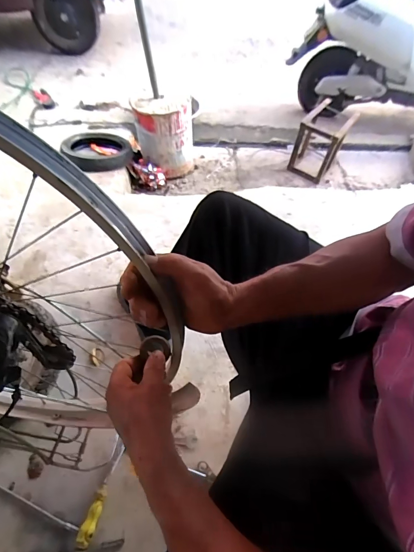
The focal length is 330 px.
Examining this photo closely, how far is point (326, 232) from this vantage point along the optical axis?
1337 millimetres

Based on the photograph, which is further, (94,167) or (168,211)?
(94,167)

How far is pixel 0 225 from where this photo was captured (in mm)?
1227

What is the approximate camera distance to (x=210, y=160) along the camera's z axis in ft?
6.860

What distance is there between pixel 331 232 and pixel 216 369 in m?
0.776

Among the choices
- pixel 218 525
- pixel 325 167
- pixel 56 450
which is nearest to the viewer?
pixel 218 525

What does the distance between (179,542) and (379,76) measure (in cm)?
268.5

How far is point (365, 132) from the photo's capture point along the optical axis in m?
2.291

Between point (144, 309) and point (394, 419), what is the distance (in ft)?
0.820

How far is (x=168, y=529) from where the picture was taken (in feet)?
0.866

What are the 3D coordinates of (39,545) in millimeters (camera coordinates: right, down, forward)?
(-349, 561, 586)

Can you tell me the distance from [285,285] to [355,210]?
4.032 ft

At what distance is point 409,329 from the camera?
31.5 cm

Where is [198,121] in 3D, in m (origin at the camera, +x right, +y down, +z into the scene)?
(-0.057, -0.965, 2.323)

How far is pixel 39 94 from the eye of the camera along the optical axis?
245.5cm

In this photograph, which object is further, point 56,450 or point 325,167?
point 325,167

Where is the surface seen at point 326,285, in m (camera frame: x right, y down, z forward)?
(0.143, 0.016, 0.396)

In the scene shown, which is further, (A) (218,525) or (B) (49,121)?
(B) (49,121)

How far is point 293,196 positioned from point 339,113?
44.35 inches

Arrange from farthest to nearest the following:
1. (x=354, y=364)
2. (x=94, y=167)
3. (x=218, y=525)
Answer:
1. (x=94, y=167)
2. (x=354, y=364)
3. (x=218, y=525)

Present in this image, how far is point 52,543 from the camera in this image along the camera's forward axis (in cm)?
59.0

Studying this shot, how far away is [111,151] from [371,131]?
1.653m

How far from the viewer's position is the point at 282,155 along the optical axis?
2.125 m
